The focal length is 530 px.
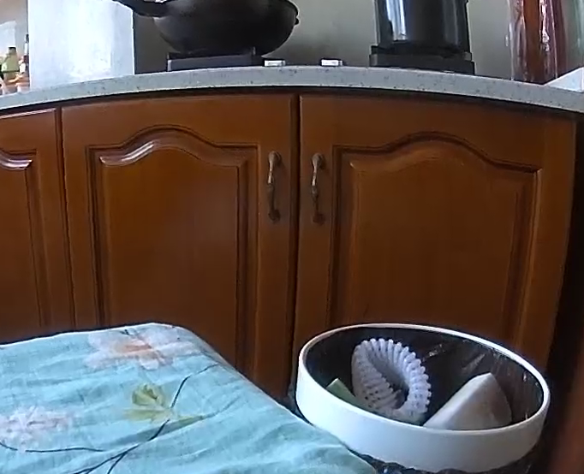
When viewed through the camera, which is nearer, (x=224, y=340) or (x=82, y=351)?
(x=82, y=351)

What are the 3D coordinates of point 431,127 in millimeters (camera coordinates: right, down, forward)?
(222, -174, 809)

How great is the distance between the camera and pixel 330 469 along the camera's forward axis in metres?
0.29

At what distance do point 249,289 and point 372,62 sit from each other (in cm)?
50.1

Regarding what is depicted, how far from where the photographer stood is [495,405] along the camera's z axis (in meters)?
0.41

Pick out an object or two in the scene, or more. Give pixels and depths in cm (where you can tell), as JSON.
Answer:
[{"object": "wok", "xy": [221, 17], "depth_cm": 102.7}, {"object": "pot", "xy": [418, 13], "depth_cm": 97.7}, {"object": "white-rimmed trash bin", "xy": [422, 423]}]

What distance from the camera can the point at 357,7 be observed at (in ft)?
4.32

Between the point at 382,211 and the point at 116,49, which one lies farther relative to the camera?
the point at 116,49

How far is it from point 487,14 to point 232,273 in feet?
3.23

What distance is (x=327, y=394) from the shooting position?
350mm

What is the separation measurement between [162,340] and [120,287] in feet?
1.80

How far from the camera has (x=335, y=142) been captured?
845 mm

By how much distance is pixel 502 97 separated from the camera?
750mm

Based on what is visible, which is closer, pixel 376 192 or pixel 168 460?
pixel 168 460

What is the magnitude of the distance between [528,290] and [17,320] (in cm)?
103.1

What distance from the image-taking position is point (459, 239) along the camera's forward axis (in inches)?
32.80

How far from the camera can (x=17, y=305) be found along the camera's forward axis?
105.3 centimetres

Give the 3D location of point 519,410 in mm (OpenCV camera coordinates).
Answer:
(197, 132, 403)
